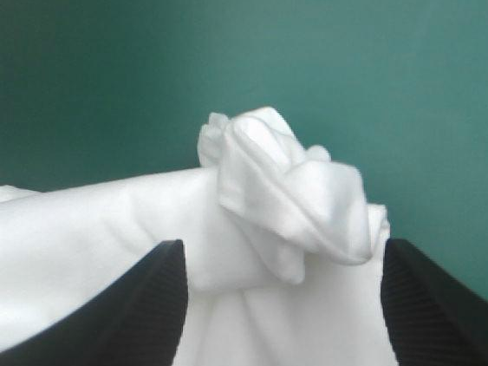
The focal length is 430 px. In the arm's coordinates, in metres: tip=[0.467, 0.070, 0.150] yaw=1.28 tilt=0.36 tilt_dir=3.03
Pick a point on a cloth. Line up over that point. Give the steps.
Cloth: pixel (278, 227)
Spot straight below the gripper: (281, 270)
Offset right in the image ~ 0.000 m
Offset up in the image ~ 0.015 m
Image right, in the arm's axes = (cos(yaw), sin(yaw)) = (cos(1.28), sin(1.28)) = (0.287, 0.958)
Image up, in the arm's axes = (-sin(yaw), cos(yaw)) = (-0.958, 0.287)
Move = offset right * image right + offset up * image up = 0.000 * (0.287, 0.958) + 0.015 * (-0.958, 0.287) = (-0.014, 0.004) m
Target = tip + move = (0.467, 0.070) + (-0.014, 0.004) = (0.453, 0.074) m
Distance to move = sqrt((-0.014)**2 + 0.004**2) = 0.015 m
Lined up before the move (within 0.02 m)? 0.015 < 0.02, so yes
